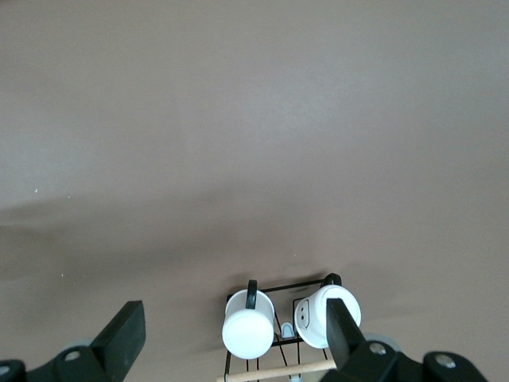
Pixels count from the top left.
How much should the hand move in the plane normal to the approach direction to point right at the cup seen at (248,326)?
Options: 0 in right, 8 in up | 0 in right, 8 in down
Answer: 0 in right, 8 in down
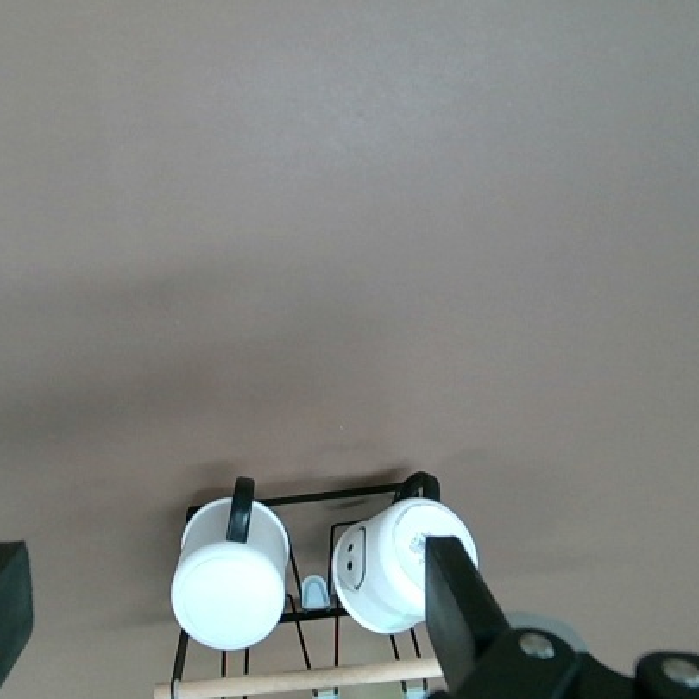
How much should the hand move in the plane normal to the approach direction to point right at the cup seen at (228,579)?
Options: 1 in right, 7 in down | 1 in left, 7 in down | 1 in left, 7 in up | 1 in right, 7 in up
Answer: 1 in left, 7 in down
